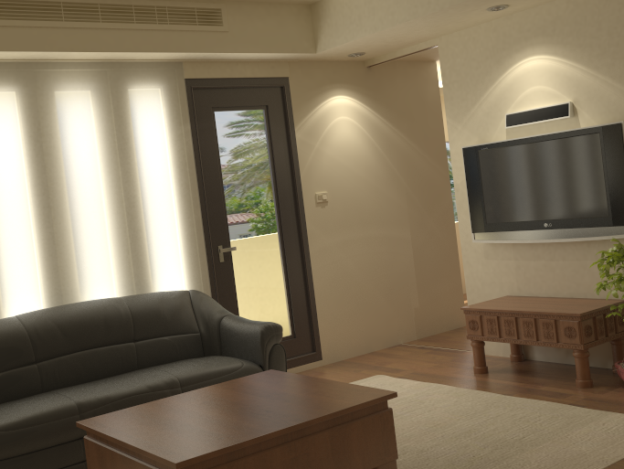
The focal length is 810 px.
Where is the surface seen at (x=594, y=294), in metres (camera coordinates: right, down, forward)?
(1.98, 0.42, 5.80)

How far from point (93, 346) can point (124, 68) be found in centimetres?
206

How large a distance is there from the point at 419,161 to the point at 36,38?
384 cm

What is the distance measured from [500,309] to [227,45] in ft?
9.18

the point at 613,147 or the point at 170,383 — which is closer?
the point at 170,383

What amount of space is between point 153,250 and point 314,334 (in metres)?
1.67

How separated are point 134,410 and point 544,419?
2360 millimetres

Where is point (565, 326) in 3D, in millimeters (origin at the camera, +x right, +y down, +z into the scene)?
(1651, 602, 5393)

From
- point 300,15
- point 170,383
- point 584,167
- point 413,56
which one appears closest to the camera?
point 170,383

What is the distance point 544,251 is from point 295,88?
2437 millimetres

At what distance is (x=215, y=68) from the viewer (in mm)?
6359

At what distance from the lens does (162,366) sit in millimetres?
5244

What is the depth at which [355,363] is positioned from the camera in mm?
6885

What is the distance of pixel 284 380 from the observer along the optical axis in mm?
4365

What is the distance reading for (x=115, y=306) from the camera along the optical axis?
5417mm

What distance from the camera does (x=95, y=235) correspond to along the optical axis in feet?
18.7

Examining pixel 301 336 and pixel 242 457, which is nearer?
pixel 242 457

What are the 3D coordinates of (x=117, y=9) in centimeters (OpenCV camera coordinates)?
(-139, -160, 570)

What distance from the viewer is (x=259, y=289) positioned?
6.63 m

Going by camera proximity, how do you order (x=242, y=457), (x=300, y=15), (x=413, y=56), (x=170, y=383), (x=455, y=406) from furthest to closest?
(x=413, y=56) → (x=300, y=15) → (x=455, y=406) → (x=170, y=383) → (x=242, y=457)

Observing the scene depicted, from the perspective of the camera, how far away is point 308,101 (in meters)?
6.94

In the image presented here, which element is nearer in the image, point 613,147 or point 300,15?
point 613,147

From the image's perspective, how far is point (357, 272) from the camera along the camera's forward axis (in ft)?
23.7
